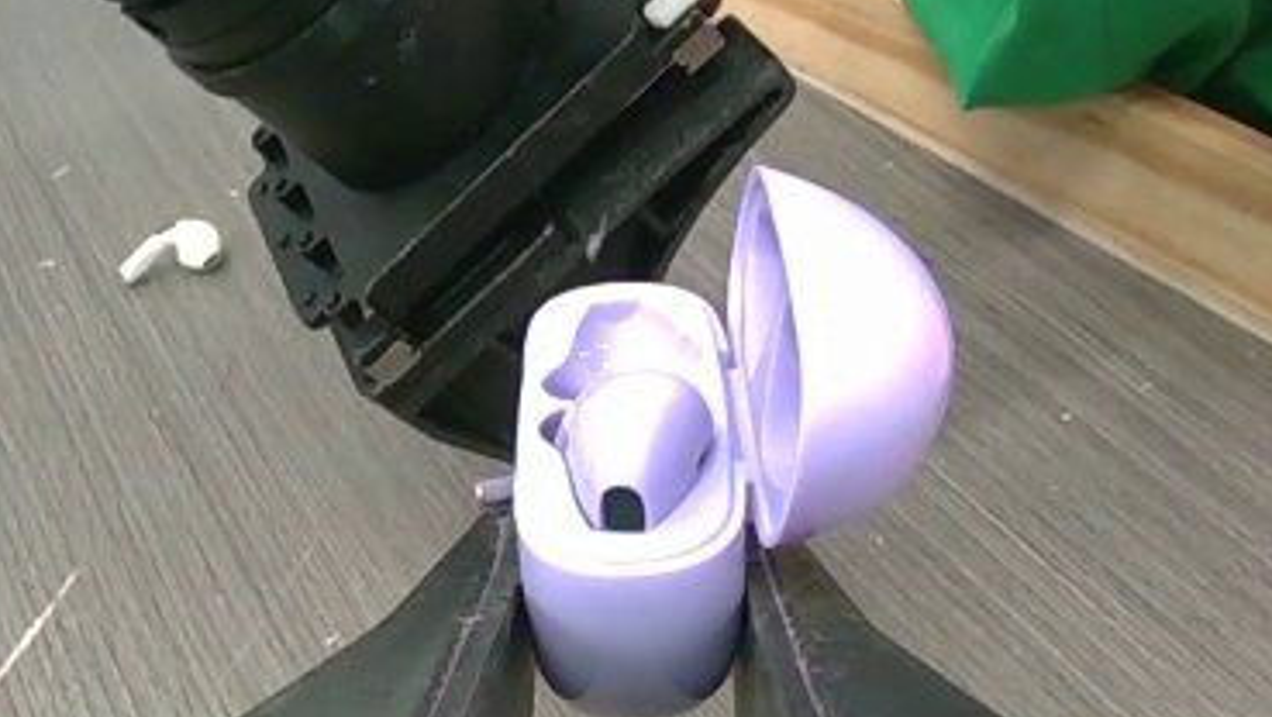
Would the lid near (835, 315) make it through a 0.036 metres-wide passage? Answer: yes
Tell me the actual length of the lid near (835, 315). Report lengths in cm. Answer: 3.0 centimetres
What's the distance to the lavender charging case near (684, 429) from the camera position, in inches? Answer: 4.6 inches
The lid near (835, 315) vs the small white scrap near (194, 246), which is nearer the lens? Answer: the lid
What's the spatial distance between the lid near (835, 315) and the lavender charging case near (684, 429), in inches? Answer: 0.6 inches
